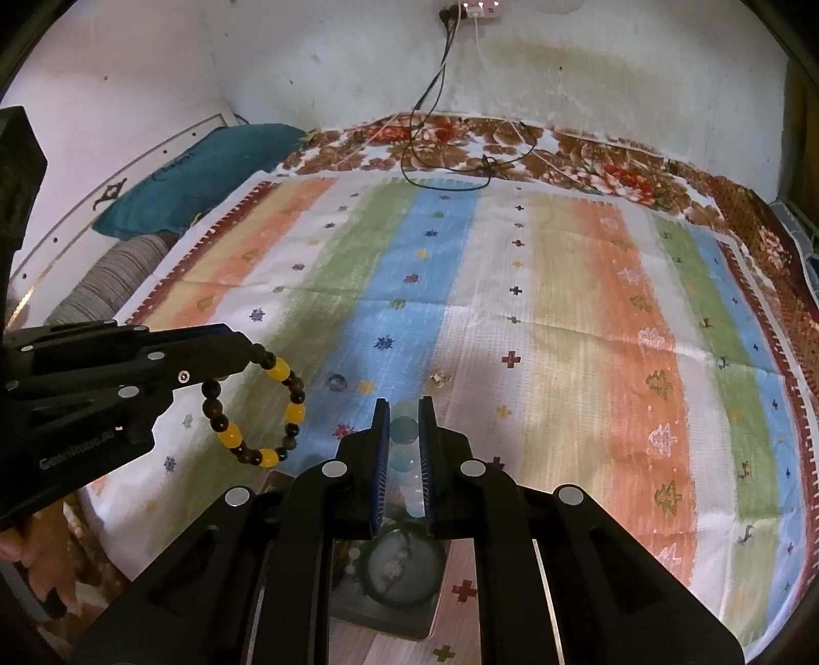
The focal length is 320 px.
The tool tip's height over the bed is 15.1 cm.
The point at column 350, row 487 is 19.3 cm above the bed.
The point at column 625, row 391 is 0.0 cm above the bed.
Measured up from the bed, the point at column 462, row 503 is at 19.2 cm.
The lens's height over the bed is 27.3 cm.
